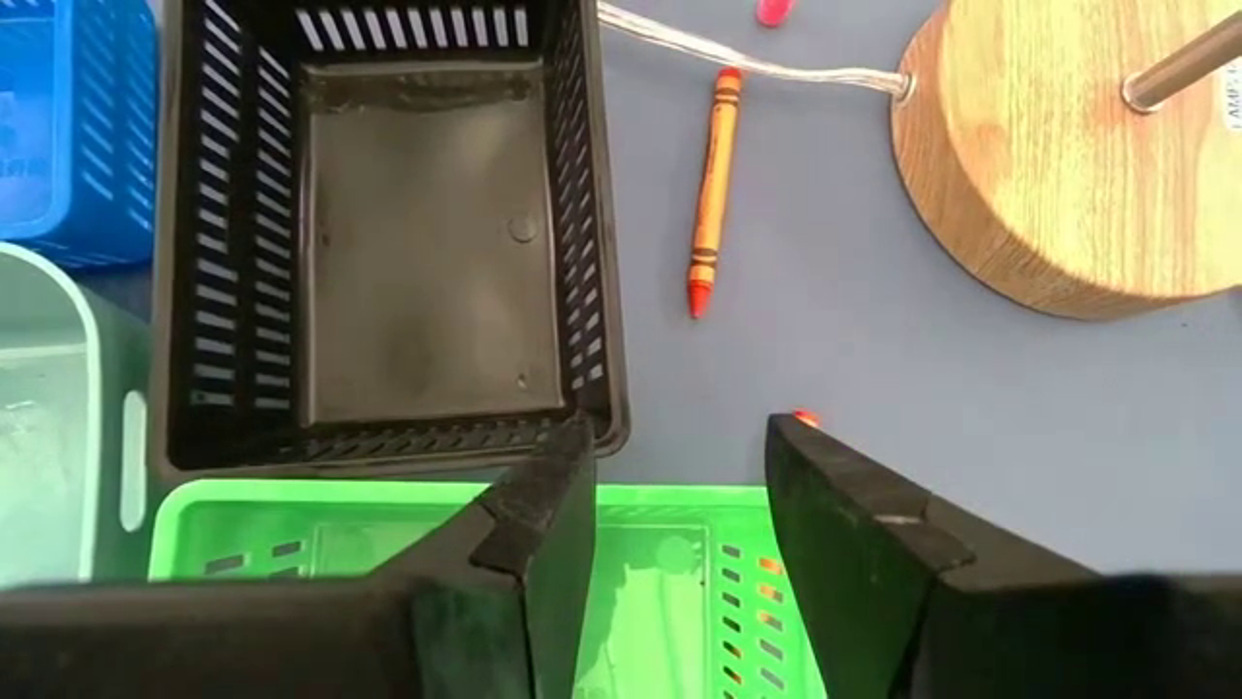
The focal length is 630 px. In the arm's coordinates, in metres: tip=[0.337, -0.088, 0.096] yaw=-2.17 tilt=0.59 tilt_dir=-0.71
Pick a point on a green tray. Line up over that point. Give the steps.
Green tray: at (660, 554)
Spot straight below the gripper: (627, 473)
Error right in the image: about 0.011 m
Error up in the image: about -0.025 m
Image right, in the arm's axes = (cos(yaw), sin(yaw)) = (cos(-2.17), sin(-2.17)) = (-0.564, -0.826)
Image up, in the arm's axes = (-sin(yaw), cos(yaw)) = (0.826, -0.564)
Move = error right * image right + error up * image up = 0.011 * (-0.564, -0.826) + (-0.025) * (0.826, -0.564) = (-0.027, 0.005) m
Target = tip + move = (0.337, -0.088) + (-0.027, 0.005) = (0.310, -0.083) m
Distance to move = sqrt((-0.027)^2 + 0.005^2) = 0.027 m
Lined up before the move (within 0.02 m)? 0.027 >= 0.02, so no
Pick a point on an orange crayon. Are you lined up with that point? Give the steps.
Orange crayon: at (713, 185)
Spot straight below the gripper: (627, 473)
Error right in the image: about 0.030 m
Error up in the image: about 0.098 m
Image right, in the arm's axes = (cos(yaw), sin(yaw)) = (cos(-2.17), sin(-2.17)) = (-0.564, -0.826)
Image up, in the arm's axes = (-sin(yaw), cos(yaw)) = (0.826, -0.564)
Move = error right * image right + error up * image up = 0.030 * (-0.564, -0.826) + 0.098 * (0.826, -0.564) = (0.064, -0.080) m
Target = tip + move = (0.337, -0.088) + (0.064, -0.080) = (0.401, -0.168) m
Distance to move = sqrt(0.064^2 + (-0.080)^2) = 0.102 m
Lined up (within 0.02 m)? 0.102 >= 0.02, so no
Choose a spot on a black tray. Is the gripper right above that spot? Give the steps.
Black tray: at (389, 232)
Spot straight below the gripper: (627, 473)
Error right in the image: about -0.081 m
Error up in the image: about 0.079 m
Image right, in the arm's axes = (cos(yaw), sin(yaw)) = (cos(-2.17), sin(-2.17)) = (-0.564, -0.826)
Image up, in the arm's axes = (-sin(yaw), cos(yaw)) = (0.826, -0.564)
Move = error right * image right + error up * image up = -0.081 * (-0.564, -0.826) + 0.079 * (0.826, -0.564) = (0.111, 0.022) m
Target = tip + move = (0.337, -0.088) + (0.111, 0.022) = (0.448, -0.066) m
Distance to move = sqrt(0.111^2 + 0.022^2) = 0.113 m
Lined up (within 0.02 m)? 0.113 >= 0.02, so no
